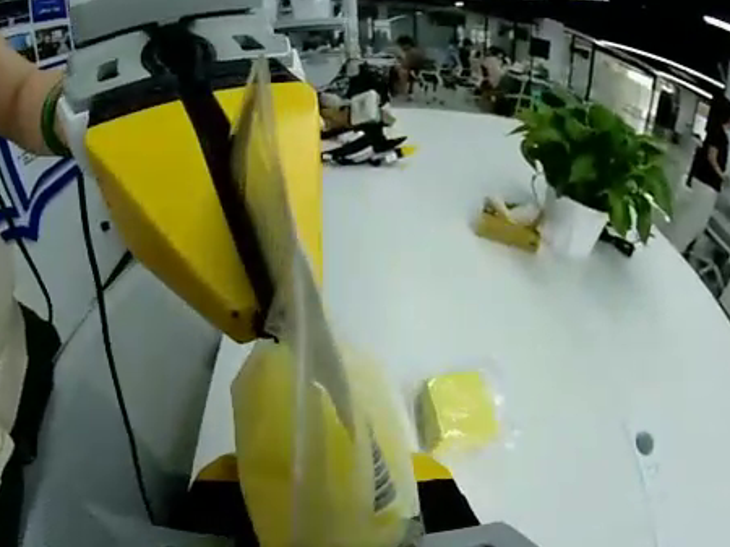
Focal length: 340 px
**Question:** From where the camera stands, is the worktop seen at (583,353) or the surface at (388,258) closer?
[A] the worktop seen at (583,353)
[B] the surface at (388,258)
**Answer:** A

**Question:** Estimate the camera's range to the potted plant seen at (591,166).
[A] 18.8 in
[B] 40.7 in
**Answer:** A

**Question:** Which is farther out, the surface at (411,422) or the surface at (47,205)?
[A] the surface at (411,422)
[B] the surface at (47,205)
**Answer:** B

